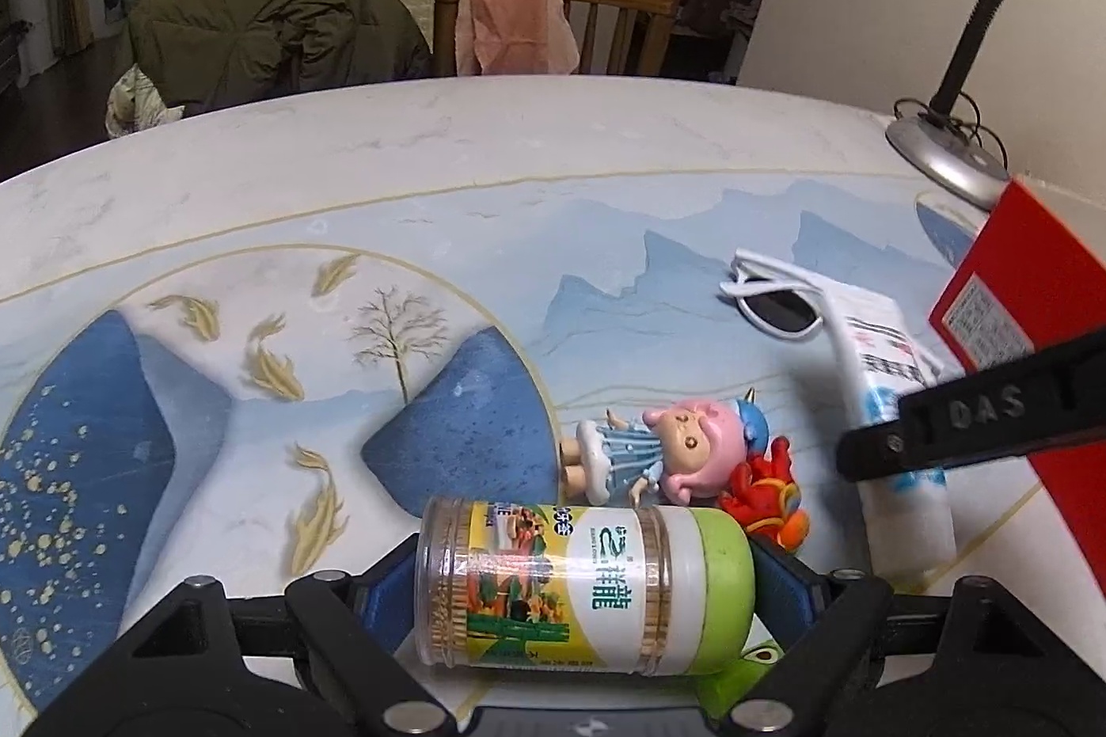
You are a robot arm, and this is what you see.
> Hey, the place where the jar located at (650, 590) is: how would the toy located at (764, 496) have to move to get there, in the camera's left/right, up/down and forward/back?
43 millimeters to the left, 11 millimeters down, 59 millimeters back.
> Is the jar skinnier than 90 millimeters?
Yep.
